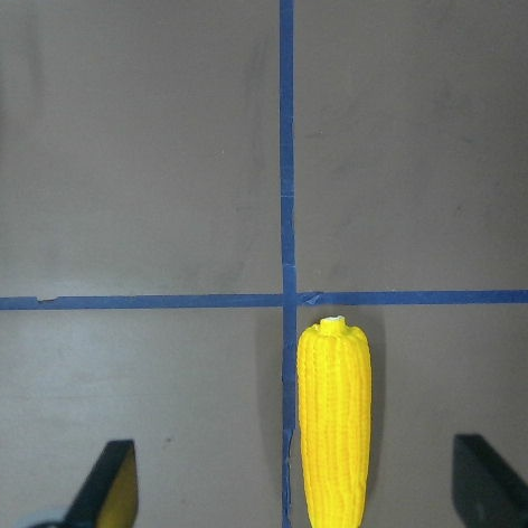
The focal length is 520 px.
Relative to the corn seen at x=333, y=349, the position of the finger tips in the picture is lower.
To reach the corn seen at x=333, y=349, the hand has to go right.
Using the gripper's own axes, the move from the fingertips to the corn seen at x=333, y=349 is 4.0 cm to the right, 2.0 cm down and 18.4 cm forward.
